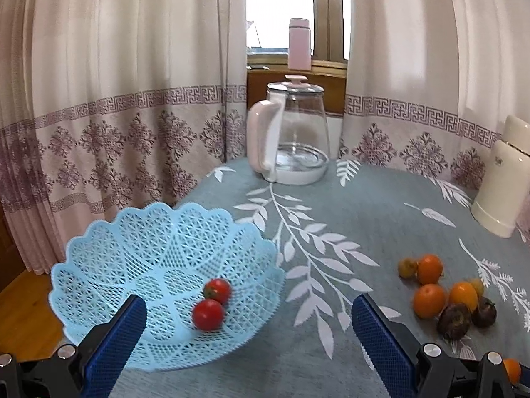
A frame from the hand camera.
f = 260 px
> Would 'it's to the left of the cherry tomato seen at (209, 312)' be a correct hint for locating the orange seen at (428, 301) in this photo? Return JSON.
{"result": "no"}
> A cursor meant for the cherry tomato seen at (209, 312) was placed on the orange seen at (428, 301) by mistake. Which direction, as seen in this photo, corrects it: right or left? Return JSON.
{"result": "left"}
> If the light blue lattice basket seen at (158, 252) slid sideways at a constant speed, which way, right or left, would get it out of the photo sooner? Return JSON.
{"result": "left"}
